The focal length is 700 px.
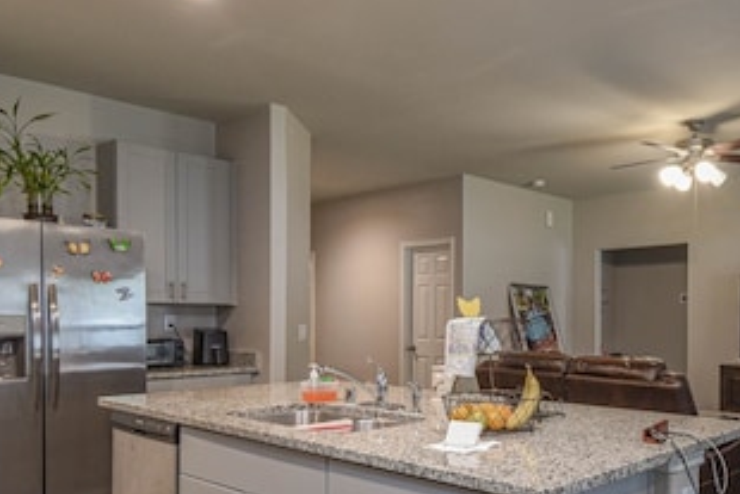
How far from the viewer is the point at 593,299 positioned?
25.9 feet

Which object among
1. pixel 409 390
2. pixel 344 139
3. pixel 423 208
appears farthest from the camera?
pixel 423 208

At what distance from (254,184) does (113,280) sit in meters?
1.26

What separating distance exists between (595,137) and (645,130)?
16.7 inches

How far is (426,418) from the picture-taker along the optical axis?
2.45 m

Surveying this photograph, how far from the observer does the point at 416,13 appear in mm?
3598

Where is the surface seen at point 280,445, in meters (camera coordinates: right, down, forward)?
(-0.26, 0.60, 2.15)

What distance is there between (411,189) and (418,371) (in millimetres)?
1943

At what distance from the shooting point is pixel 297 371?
5.24m

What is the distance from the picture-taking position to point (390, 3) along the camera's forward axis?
11.6 feet

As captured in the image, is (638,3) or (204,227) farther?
(204,227)

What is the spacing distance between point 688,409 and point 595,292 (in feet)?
14.8

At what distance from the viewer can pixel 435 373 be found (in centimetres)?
249

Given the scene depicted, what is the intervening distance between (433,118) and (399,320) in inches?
111

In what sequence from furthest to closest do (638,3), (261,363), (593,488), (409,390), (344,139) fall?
(344,139), (261,363), (638,3), (409,390), (593,488)

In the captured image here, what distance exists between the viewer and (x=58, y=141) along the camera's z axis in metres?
5.15

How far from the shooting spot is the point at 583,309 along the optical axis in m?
7.96

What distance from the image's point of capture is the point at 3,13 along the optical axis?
4033mm

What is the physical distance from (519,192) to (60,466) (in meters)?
5.16

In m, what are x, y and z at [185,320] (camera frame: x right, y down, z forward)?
(-1.30, 0.57, 5.46)

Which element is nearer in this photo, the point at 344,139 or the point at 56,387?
the point at 56,387

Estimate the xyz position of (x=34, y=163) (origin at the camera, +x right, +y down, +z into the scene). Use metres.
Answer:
(-1.83, -0.43, 4.54)

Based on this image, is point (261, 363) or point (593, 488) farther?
point (261, 363)
